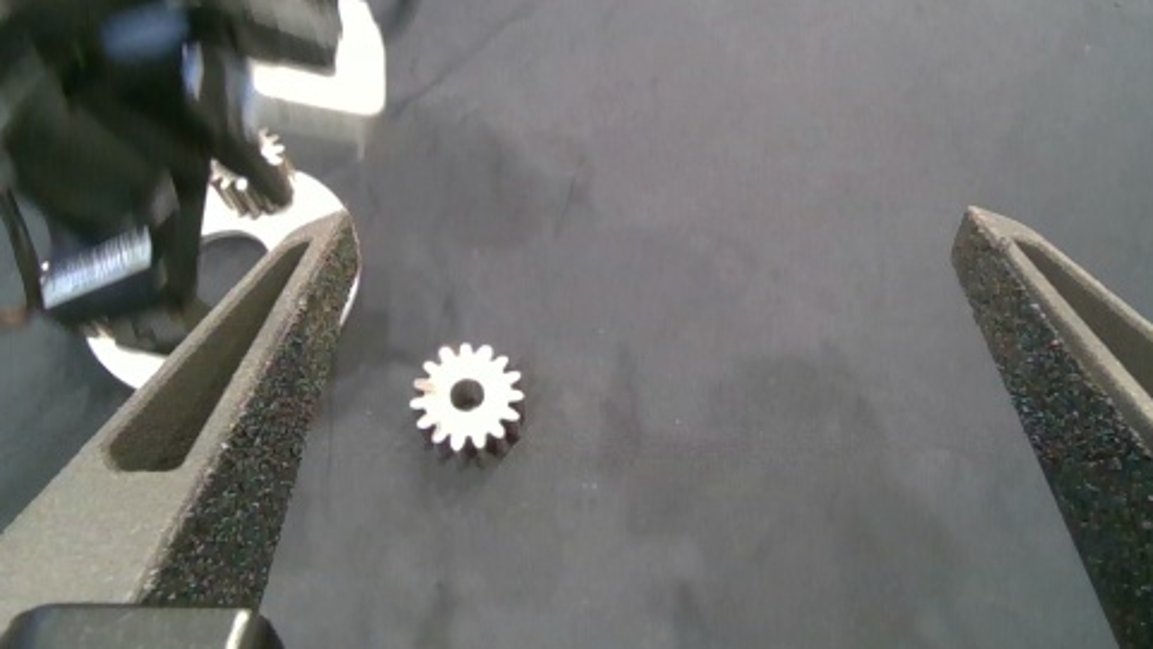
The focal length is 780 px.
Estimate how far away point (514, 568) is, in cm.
34.5
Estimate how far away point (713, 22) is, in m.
0.51
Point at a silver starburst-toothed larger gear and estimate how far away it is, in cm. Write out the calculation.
Position in the image: (468, 398)
Endpoints: (468, 346), (468, 453)
Span in the image = 453 − 346 = 107 px
True span ≈ 4.9 cm
Distance = focal length × true span ÷ span in the image = 780 × 4.9 ÷ 107 = 35.7 cm
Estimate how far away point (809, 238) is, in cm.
43.6
